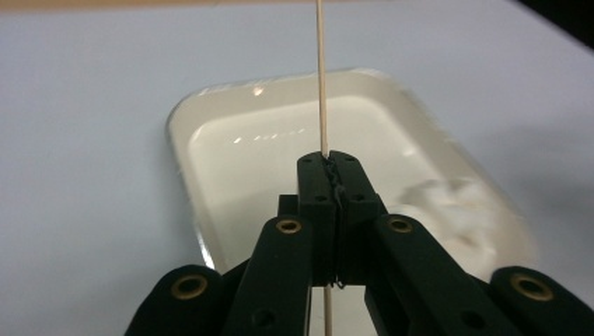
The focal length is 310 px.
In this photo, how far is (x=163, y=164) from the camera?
156mm

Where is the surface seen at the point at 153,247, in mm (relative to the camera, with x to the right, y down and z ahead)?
(-62, 34, 130)

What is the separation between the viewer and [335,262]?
0.084 m

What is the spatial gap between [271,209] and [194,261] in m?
0.042

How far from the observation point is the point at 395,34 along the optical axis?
28.8 centimetres

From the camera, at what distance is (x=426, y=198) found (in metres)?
0.157

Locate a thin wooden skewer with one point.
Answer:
(321, 77)

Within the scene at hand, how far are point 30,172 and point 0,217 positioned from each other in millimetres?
23

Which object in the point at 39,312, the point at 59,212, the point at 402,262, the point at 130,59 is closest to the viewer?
the point at 402,262

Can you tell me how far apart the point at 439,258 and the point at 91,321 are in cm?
12.1

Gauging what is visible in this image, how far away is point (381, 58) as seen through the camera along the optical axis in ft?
0.845

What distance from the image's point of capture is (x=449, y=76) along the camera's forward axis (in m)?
0.260

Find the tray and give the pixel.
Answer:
(245, 161)

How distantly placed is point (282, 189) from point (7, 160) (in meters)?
0.130

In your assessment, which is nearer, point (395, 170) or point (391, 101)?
point (395, 170)

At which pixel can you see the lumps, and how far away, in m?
[454,203], 0.154 m

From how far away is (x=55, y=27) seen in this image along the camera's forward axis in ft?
0.672

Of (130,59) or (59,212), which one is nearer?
(59,212)

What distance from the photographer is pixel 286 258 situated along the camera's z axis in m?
0.063

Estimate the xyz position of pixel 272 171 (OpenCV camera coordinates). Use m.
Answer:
(-0.013, 0.002, 0.164)
